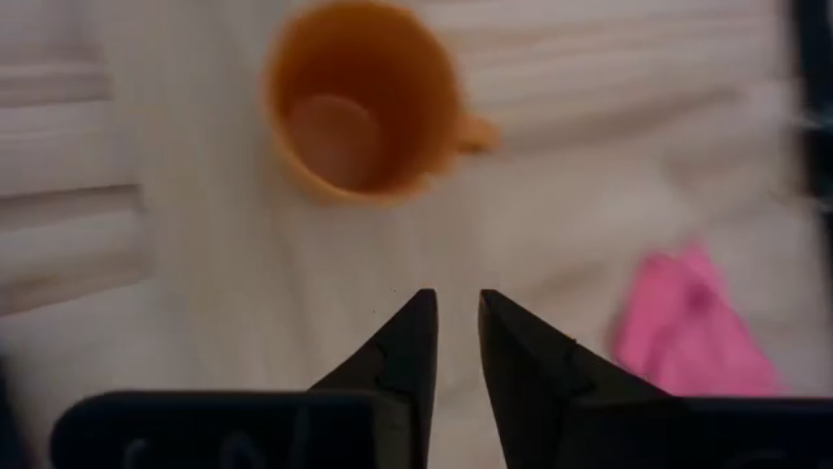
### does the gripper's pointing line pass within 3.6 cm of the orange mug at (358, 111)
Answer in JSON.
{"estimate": false}

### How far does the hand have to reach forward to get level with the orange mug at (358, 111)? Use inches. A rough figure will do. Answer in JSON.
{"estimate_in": 7}

